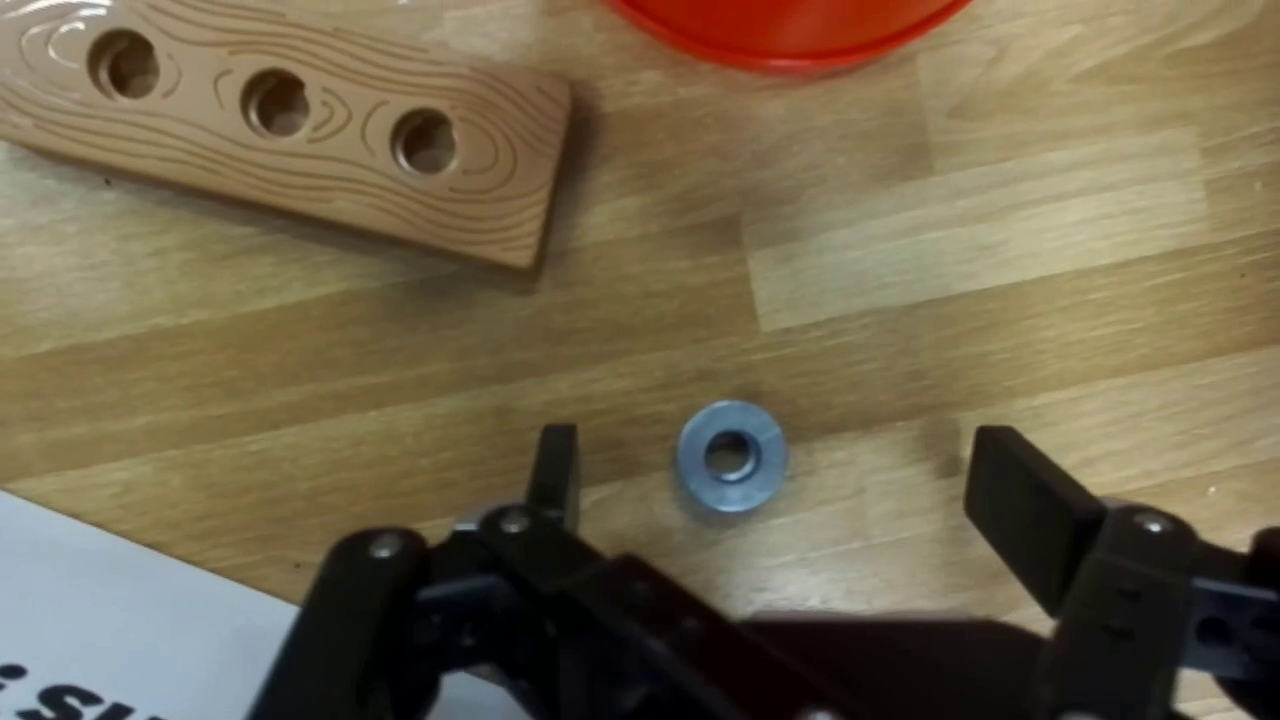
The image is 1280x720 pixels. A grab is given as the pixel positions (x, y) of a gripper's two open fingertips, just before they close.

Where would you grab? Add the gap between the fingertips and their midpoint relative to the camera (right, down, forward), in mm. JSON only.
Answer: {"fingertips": [[648, 516], [805, 382]], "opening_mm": 45, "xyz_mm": [19, 19, 161]}

